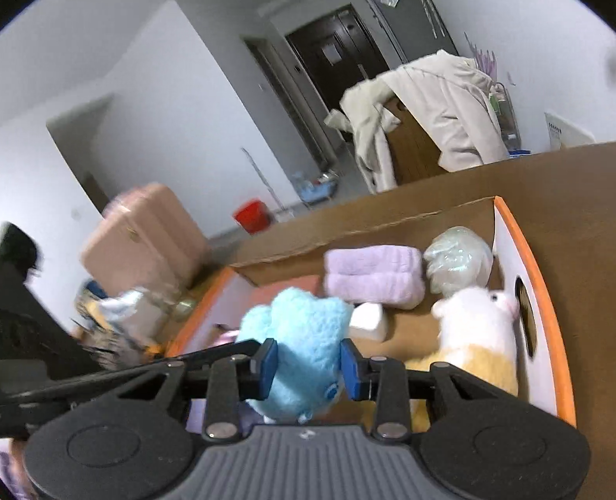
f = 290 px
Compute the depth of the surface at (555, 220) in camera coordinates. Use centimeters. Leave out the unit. 24.2
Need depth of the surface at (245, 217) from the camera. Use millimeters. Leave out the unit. 2986
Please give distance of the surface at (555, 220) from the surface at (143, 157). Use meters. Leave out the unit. 3.762
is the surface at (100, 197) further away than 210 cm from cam Yes.
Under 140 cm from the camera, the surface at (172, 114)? No.
